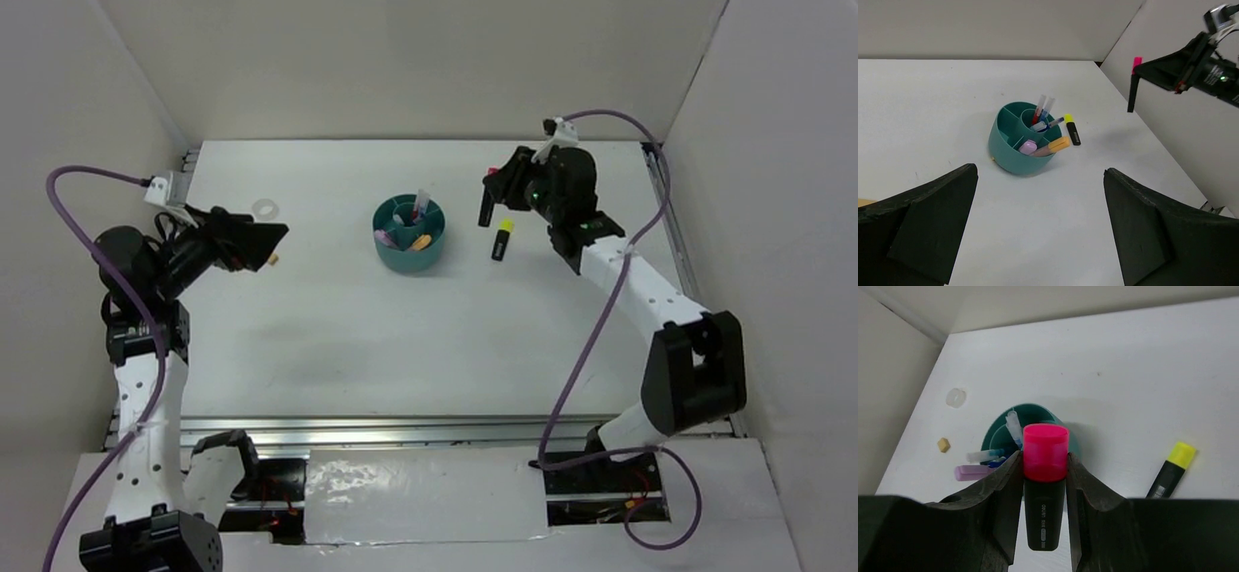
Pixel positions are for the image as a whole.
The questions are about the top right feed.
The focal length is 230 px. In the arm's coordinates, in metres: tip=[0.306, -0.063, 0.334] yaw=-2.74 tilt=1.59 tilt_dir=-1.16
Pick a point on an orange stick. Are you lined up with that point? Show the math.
Orange stick: at (1059, 145)
Spot straight below the gripper: (964, 274)
Gap right in the picture ≈ 0.112 m
Gap up in the picture ≈ 0.218 m
Picture right, in the arm's axes = (cos(yaw), sin(yaw)) = (cos(-2.74), sin(-2.74)) = (-0.920, -0.391)
Picture up, in the arm's axes = (-sin(yaw), cos(yaw)) = (0.391, -0.920)
Move = gap right × picture right + gap up × picture up = 0.112 × (-0.920, -0.391) + 0.218 × (0.391, -0.920) = (-0.018, -0.244) m
Goal = tip + move = (0.306, -0.063) + (-0.018, -0.244) = (0.288, -0.307) m
Distance to move = √((-0.018)² + (-0.244)²) = 0.245 m
Lined up (within 0.02 m)? 0.245 ≥ 0.02, so no
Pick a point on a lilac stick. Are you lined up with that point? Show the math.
Lilac stick: at (1028, 147)
Spot straight below the gripper: (964, 274)
Gap right in the picture ≈ 0.048 m
Gap up in the picture ≈ 0.180 m
Picture right, in the arm's axes = (cos(yaw), sin(yaw)) = (cos(-2.74), sin(-2.74)) = (-0.920, -0.391)
Picture up, in the arm's axes = (-sin(yaw), cos(yaw)) = (0.391, -0.920)
Move = gap right × picture right + gap up × picture up = 0.048 × (-0.920, -0.391) + 0.180 × (0.391, -0.920) = (0.026, -0.184) m
Goal = tip + move = (0.306, -0.063) + (0.026, -0.184) = (0.332, -0.247) m
Distance to move = √(0.026² + (-0.184)²) = 0.186 m
Lined up (within 0.02 m)? 0.186 ≥ 0.02, so no
